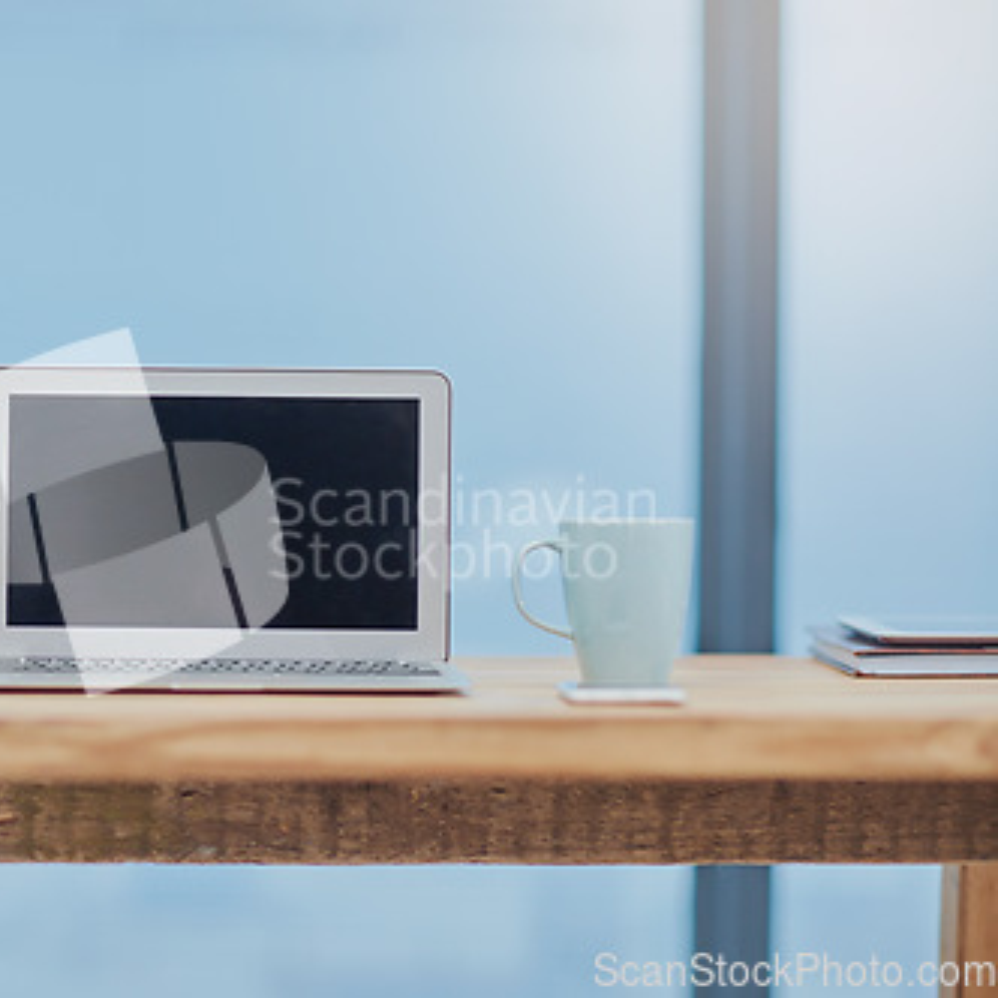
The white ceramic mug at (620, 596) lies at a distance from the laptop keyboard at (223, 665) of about 0.26 m.
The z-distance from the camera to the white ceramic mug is 1.29 m.
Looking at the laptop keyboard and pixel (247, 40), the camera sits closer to the laptop keyboard.
